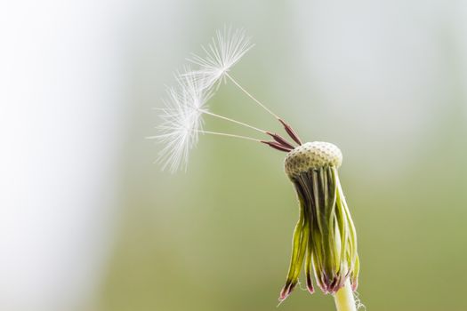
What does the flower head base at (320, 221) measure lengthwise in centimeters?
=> I'd put the flower head base at (320, 221) at 1.7 cm.
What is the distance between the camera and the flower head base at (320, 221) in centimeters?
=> The camera is 9.3 cm from the flower head base at (320, 221).
